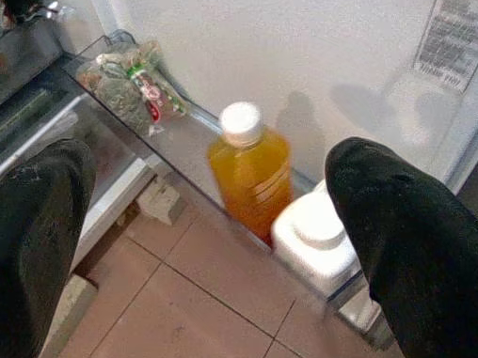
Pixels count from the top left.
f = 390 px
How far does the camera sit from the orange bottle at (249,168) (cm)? Around 29.6 cm.
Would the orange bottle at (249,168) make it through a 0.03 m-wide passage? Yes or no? No.
